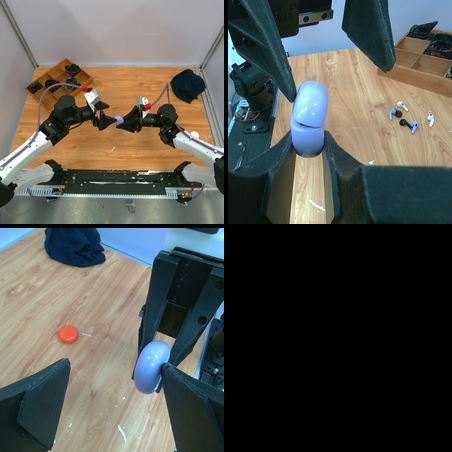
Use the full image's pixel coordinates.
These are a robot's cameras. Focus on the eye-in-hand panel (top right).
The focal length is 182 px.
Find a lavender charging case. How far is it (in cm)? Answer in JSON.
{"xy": [308, 119], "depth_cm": 10.2}
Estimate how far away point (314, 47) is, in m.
0.720
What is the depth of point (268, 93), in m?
0.557
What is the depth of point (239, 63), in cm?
41.1
